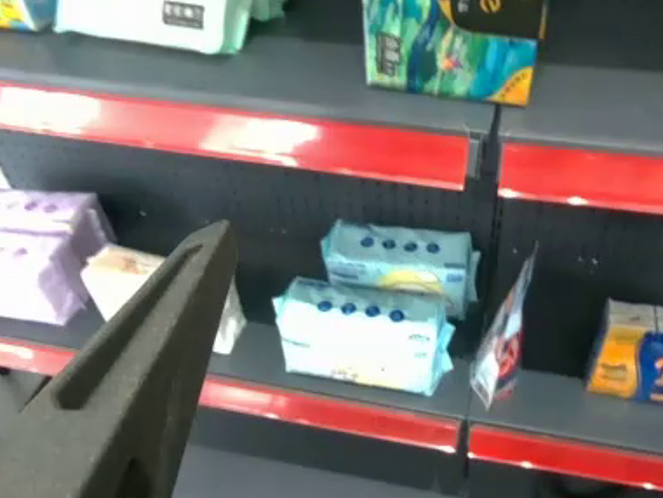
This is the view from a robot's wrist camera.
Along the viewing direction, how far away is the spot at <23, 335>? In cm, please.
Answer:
89.0 cm
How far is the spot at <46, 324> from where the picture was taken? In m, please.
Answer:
0.900 m
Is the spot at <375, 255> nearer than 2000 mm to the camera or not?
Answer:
yep
